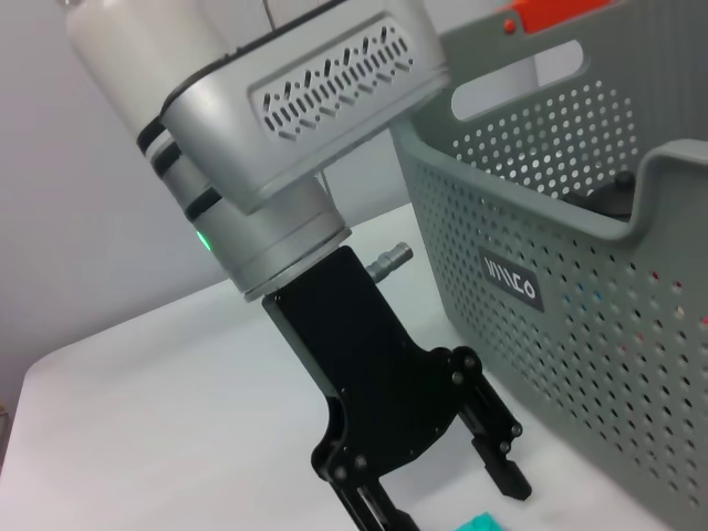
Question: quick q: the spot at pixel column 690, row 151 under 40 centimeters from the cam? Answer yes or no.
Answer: yes

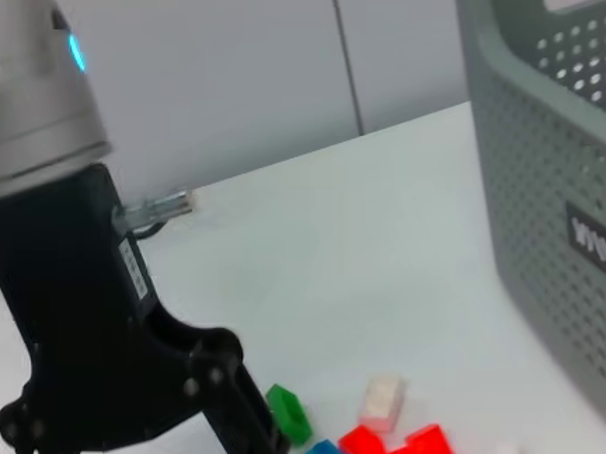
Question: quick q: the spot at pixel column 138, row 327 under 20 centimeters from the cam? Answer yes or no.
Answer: no

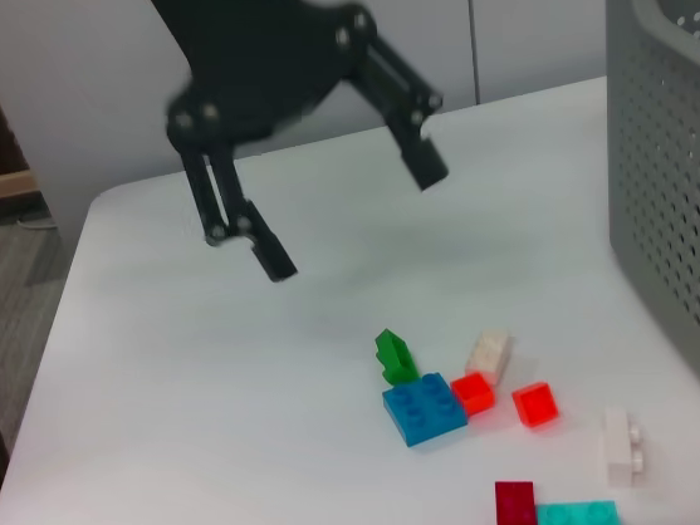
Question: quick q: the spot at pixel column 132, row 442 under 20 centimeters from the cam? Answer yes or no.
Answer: no

